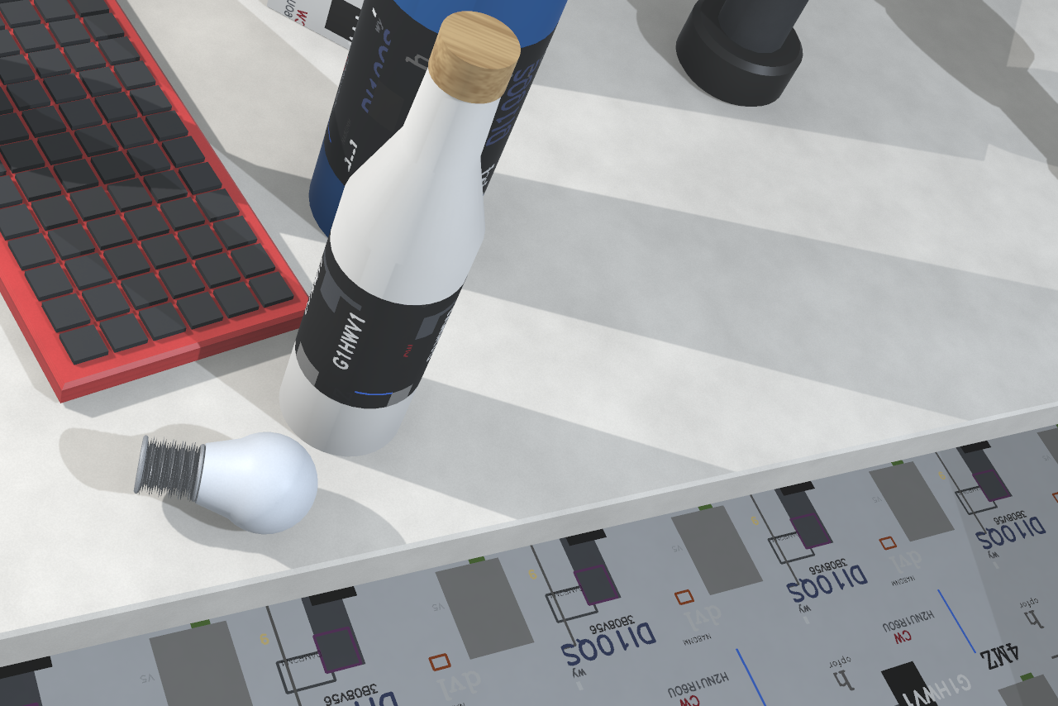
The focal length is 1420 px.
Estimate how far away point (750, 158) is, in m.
0.892
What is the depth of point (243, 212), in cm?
71.2
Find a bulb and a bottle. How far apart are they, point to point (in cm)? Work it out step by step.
Bulb: at (236, 479), depth ≈ 59.3 cm
Bottle: at (399, 250), depth ≈ 55.3 cm
Offset across the image ≈ 11.7 cm
Depth offset = 59.3 − 55.3 = 4.0 cm
Total distance = √(offset across the image² + depth offset²) = √(11.7² + 4.0²) = 12.4 cm
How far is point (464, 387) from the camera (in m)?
0.709
